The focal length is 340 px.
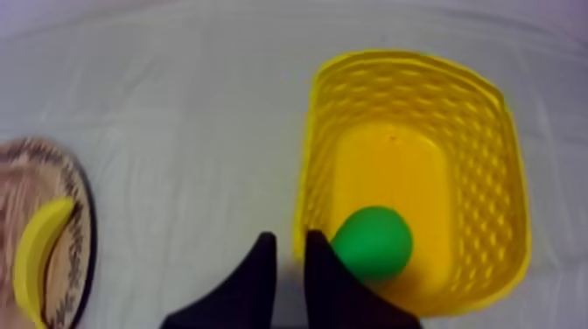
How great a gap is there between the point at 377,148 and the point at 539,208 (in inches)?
8.39

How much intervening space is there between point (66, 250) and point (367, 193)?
0.32 meters

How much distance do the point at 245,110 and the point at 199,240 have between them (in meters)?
0.15

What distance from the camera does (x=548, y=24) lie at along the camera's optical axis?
45.7 centimetres

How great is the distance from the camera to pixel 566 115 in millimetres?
391

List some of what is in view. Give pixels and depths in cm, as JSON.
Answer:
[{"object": "yellow basket", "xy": [490, 175], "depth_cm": 27.8}]

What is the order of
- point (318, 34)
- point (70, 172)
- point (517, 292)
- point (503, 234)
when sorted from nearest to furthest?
1. point (503, 234)
2. point (517, 292)
3. point (70, 172)
4. point (318, 34)

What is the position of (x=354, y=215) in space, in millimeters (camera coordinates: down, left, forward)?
(41, -42, 274)

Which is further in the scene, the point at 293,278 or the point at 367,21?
the point at 367,21

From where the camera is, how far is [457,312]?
7.42 inches

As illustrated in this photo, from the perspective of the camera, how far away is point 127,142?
34.9cm

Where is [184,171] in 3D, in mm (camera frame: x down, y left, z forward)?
(6, 123, 335)

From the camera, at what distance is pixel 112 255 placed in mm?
292

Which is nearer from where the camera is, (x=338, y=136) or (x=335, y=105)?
(x=335, y=105)

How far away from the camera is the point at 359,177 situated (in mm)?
339

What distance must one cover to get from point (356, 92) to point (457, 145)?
12.2 centimetres

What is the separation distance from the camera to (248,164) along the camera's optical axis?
341 millimetres

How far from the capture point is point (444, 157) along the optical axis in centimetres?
34.6
